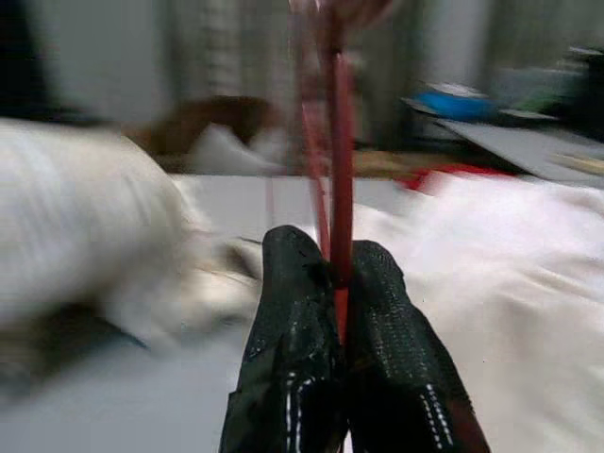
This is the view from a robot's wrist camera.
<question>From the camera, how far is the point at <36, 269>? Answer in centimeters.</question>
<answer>24.1 centimeters</answer>
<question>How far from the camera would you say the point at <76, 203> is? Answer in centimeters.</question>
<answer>25.3 centimeters</answer>
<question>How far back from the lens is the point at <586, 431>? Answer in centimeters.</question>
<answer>18.3 centimeters</answer>
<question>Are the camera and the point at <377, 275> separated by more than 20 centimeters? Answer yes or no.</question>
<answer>no</answer>
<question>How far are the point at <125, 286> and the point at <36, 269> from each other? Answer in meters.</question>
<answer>0.069 meters</answer>
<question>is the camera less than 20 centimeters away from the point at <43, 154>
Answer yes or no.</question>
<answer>no</answer>
